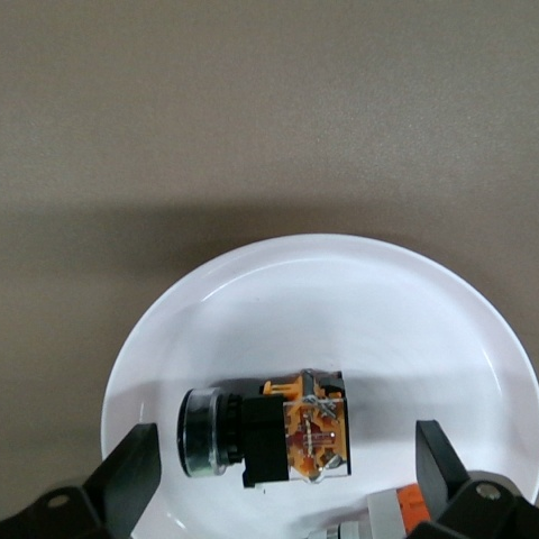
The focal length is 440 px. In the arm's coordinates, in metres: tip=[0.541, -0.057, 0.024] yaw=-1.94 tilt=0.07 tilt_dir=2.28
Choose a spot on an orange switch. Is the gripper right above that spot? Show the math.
Orange switch: at (274, 434)
Where the gripper would land: (287, 424)
Gap right in the image: about -0.004 m
Gap up in the image: about -0.003 m
Image right, in the arm's axes = (cos(yaw), sin(yaw)) = (cos(-1.94), sin(-1.94)) = (-0.361, -0.933)
Image up, in the arm's axes = (-sin(yaw), cos(yaw)) = (0.933, -0.361)
Move = gap right * image right + gap up * image up = -0.004 * (-0.361, -0.933) + (-0.003) * (0.933, -0.361) = (-0.001, 0.005) m
Target = tip + move = (0.541, -0.057) + (-0.001, 0.005) = (0.540, -0.052) m
Distance to move = sqrt((-0.001)^2 + 0.005^2) = 0.005 m
Lined up (within 0.02 m)? 0.005 < 0.02, so yes
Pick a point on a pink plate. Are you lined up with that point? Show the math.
Pink plate: at (346, 303)
Where the gripper would land: (287, 424)
Gap right in the image: about 0.024 m
Gap up in the image: about 0.041 m
Image right, in the arm's axes = (cos(yaw), sin(yaw)) = (cos(-1.94), sin(-1.94)) = (-0.361, -0.933)
Image up, in the arm's axes = (-sin(yaw), cos(yaw)) = (0.933, -0.361)
Move = gap right * image right + gap up * image up = 0.024 * (-0.361, -0.933) + 0.041 * (0.933, -0.361) = (0.030, -0.037) m
Target = tip + move = (0.541, -0.057) + (0.030, -0.037) = (0.571, -0.094) m
Distance to move = sqrt(0.030^2 + (-0.037)^2) = 0.048 m
Lined up (within 0.02 m)? 0.048 >= 0.02, so no
